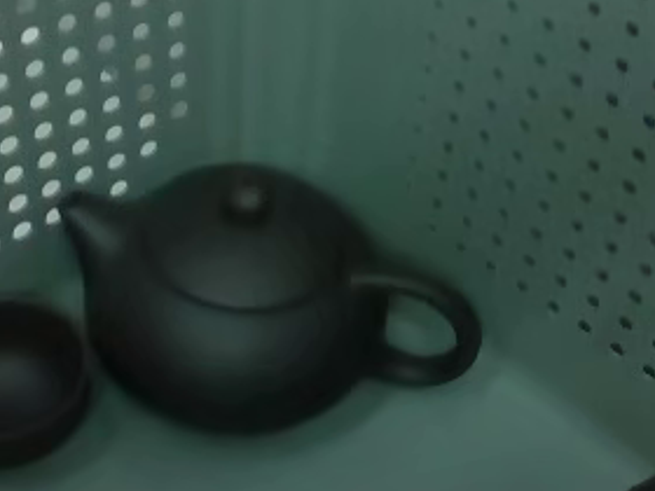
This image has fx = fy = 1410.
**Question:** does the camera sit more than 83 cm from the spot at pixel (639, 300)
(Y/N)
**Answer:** N

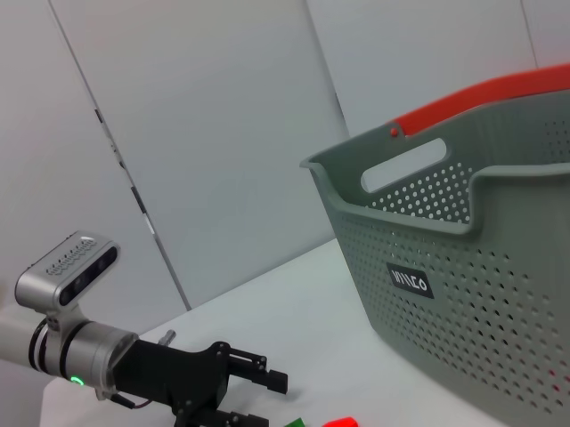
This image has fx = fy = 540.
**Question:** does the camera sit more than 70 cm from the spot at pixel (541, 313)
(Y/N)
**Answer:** N

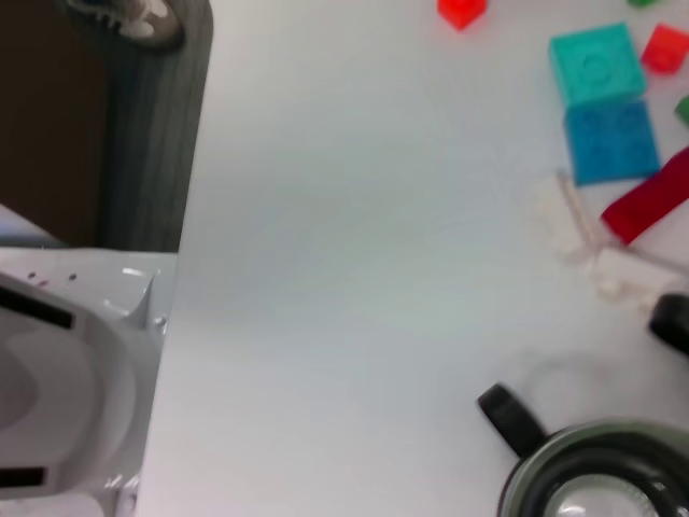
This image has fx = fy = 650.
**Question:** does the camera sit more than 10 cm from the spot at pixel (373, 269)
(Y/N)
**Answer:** Y

